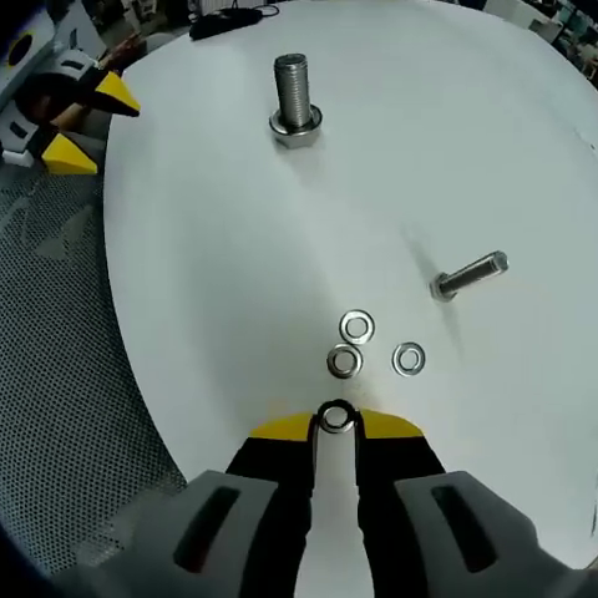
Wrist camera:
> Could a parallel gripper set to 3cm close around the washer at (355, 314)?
Yes.
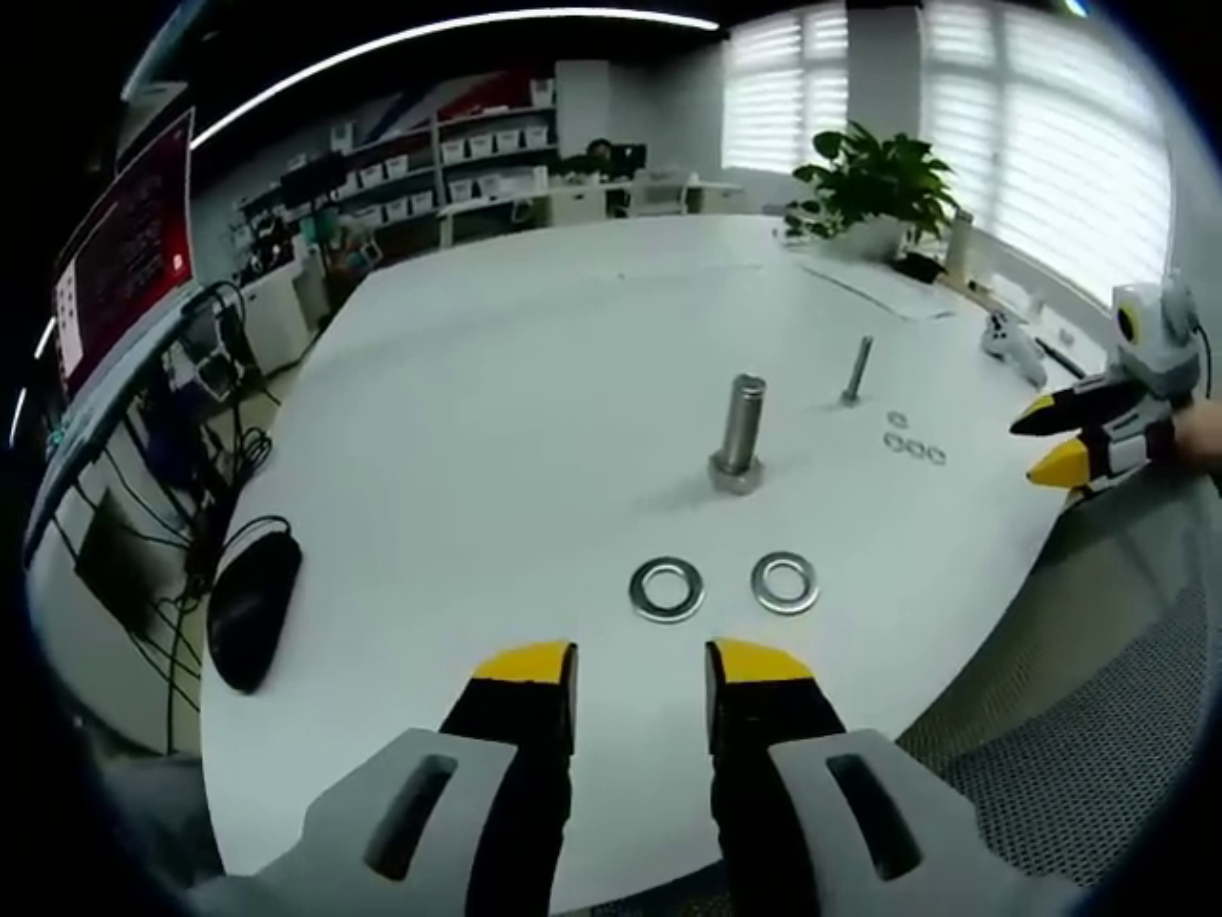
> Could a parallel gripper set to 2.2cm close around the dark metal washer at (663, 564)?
No.
